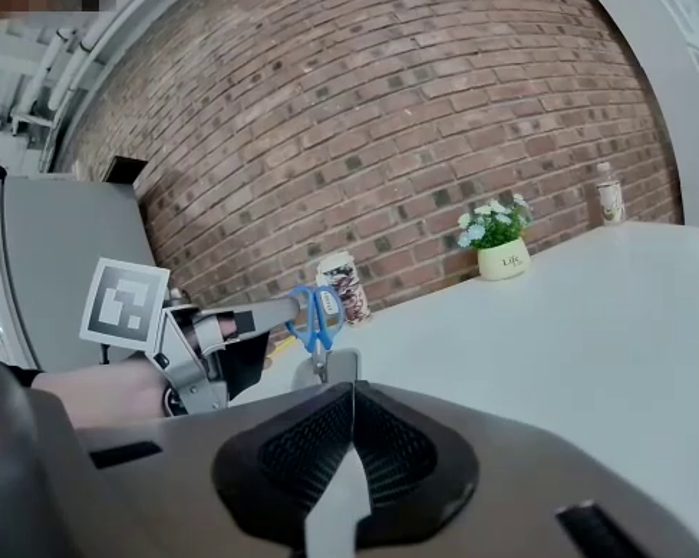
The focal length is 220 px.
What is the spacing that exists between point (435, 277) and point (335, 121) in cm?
50.8

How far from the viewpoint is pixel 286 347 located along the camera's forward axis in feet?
1.92

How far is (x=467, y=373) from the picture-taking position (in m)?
0.25

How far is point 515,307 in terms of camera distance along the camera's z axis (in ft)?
1.06

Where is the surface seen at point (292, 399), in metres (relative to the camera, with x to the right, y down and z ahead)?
(-0.025, 0.053, 0.087)

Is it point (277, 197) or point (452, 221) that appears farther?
point (277, 197)

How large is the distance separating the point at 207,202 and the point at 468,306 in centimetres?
80.3

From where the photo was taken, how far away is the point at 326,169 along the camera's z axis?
545 millimetres

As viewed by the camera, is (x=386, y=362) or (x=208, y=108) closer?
(x=386, y=362)

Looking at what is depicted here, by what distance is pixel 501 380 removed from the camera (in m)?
0.21

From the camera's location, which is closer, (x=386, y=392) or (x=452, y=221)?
(x=386, y=392)

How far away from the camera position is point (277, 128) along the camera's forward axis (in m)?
0.53

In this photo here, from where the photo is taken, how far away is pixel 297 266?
62.4cm

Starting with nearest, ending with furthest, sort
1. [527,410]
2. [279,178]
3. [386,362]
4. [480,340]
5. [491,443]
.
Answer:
1. [491,443]
2. [527,410]
3. [480,340]
4. [386,362]
5. [279,178]

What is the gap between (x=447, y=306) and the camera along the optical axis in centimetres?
45.3

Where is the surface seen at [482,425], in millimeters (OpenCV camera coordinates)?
(47, 53, 62)

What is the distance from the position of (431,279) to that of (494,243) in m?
0.19

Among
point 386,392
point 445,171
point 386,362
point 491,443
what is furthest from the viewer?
point 445,171

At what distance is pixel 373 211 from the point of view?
554 millimetres

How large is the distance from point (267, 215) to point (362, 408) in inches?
24.22

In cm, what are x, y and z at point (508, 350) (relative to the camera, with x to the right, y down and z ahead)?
(21.6, 9.9, 24.8)

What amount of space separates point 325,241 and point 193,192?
19.81 inches

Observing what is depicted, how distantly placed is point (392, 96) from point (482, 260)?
0.49 meters
